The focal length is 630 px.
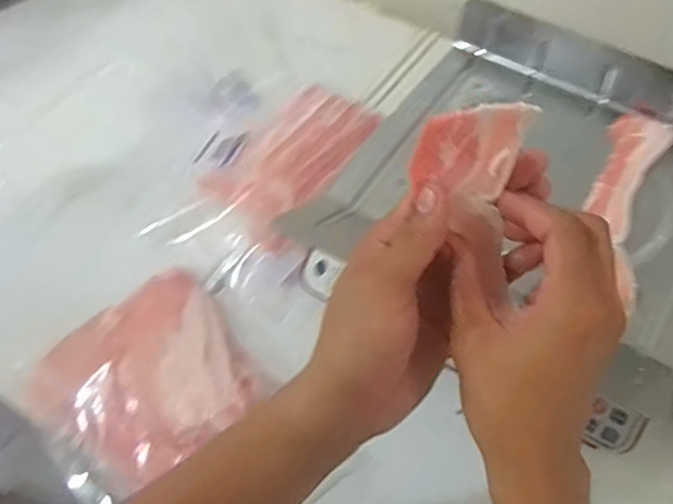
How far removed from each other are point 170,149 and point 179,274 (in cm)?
18.3

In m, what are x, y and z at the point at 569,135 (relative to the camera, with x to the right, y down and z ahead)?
(0.238, -0.119, 0.607)

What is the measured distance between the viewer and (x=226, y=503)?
35.6 centimetres

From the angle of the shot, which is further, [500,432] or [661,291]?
[661,291]

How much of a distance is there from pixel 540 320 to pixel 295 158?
48.7 centimetres

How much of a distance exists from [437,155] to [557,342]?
0.112 meters

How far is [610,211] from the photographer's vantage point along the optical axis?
1.749ft

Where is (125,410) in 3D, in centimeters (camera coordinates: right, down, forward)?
(-18.7, 14.7, 63.1)

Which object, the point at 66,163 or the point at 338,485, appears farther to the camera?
the point at 66,163

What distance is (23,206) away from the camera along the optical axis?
81.1cm

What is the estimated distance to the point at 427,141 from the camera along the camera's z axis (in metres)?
0.310

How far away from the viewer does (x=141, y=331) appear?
657 mm

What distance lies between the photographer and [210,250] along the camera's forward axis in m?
0.694

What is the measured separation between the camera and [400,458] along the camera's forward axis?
548 mm

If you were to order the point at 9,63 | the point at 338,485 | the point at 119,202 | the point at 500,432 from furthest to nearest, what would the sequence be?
1. the point at 9,63
2. the point at 119,202
3. the point at 338,485
4. the point at 500,432

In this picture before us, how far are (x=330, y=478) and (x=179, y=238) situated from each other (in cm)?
30.4

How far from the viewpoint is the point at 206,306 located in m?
0.658

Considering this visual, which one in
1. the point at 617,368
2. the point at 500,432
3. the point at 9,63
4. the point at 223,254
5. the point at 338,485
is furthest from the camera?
the point at 9,63

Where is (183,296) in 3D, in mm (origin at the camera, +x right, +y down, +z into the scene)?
(-142, 44, 659)

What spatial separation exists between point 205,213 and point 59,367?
0.660 ft

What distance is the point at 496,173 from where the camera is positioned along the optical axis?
32.1 centimetres

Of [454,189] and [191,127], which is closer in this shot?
[454,189]

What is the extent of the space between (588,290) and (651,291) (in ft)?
0.866
